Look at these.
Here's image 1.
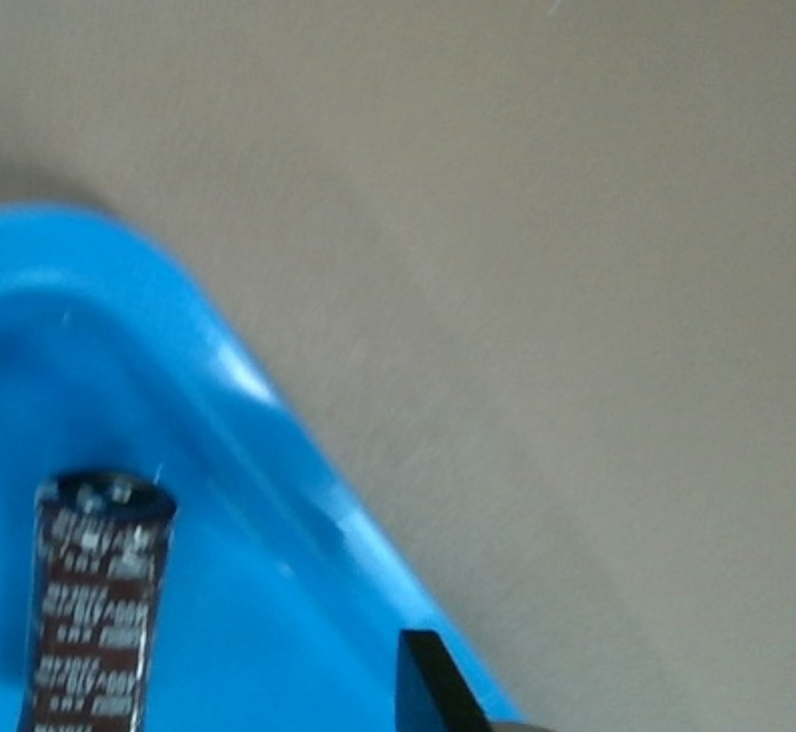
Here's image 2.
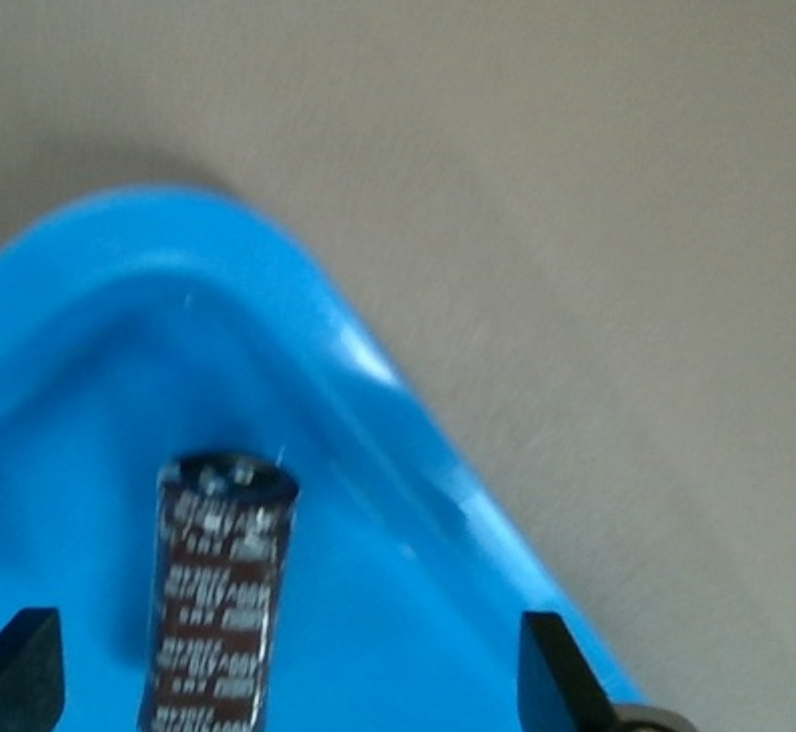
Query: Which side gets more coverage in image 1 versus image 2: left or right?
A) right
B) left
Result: A
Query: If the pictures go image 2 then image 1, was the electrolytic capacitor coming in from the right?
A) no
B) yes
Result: B
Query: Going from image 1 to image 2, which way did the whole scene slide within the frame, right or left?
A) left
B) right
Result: B
